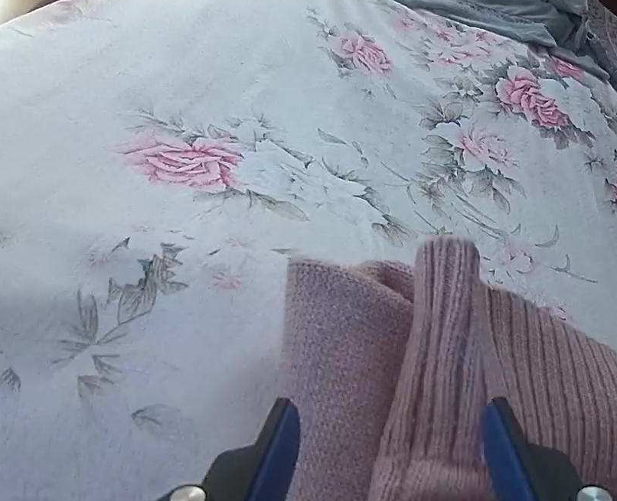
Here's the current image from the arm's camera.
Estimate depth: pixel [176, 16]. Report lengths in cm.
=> 52.8 cm
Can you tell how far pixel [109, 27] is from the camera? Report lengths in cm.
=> 48.1 cm
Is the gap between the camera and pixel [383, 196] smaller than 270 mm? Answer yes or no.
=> No
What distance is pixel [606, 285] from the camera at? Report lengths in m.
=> 0.496 m
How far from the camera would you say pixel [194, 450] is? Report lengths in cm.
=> 16.4 cm
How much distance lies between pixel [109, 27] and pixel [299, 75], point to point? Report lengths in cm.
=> 24.5 cm
